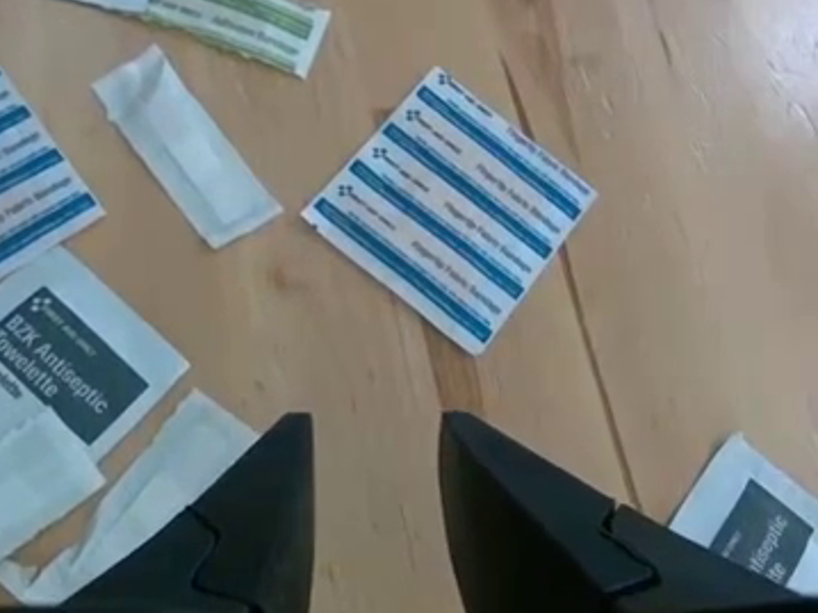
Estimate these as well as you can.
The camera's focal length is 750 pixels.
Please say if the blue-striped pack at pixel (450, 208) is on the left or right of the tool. Right, I think.
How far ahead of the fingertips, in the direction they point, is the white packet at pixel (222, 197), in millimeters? Approximately 100 mm.
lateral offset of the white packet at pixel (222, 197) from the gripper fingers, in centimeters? Approximately 3.7 cm left.
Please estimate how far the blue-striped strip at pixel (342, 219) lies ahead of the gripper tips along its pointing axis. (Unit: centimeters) I'd say 10.1 cm.
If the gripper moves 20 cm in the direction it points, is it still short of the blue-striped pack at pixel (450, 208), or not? Nope.
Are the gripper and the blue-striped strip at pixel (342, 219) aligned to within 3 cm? Yep.
